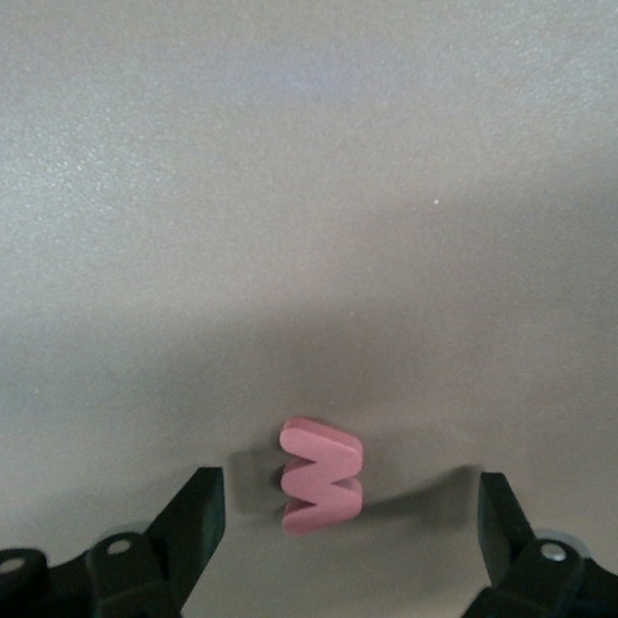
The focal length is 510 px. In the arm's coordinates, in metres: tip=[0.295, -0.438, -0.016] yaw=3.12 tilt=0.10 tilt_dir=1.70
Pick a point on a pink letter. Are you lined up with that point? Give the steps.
Pink letter: at (320, 474)
Spot straight below the gripper: (351, 502)
Offset right in the picture ≈ -0.008 m
Offset up in the picture ≈ 0.017 m
Picture right, in the arm's axes = (cos(yaw), sin(yaw)) = (cos(3.12), sin(3.12)) = (-1.000, 0.022)
Picture up, in the arm's axes = (-sin(yaw), cos(yaw)) = (-0.022, -1.000)
Move = offset right × picture right + offset up × picture up = -0.008 × (-1.000, 0.022) + 0.017 × (-0.022, -1.000) = (0.008, -0.017) m
New position = tip + move = (0.295, -0.438) + (0.008, -0.017) = (0.303, -0.455) m
Length of the move = √(0.008² + (-0.017)²) = 0.019 m
Lined up (within 0.02 m)? 0.019 < 0.02, so yes
